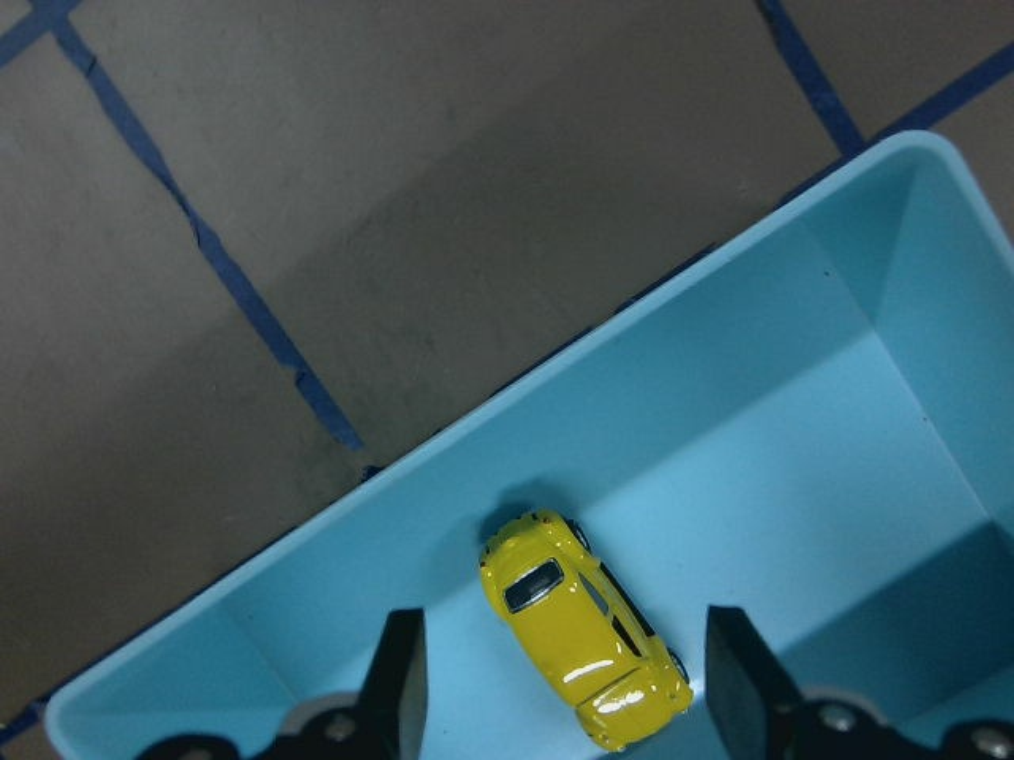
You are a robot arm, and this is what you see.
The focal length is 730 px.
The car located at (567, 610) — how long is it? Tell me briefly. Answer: It measures roughly 10.5 cm.
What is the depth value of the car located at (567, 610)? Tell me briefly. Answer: It's about 28.6 cm away.
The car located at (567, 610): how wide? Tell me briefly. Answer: About 4.8 cm, judging by the image.
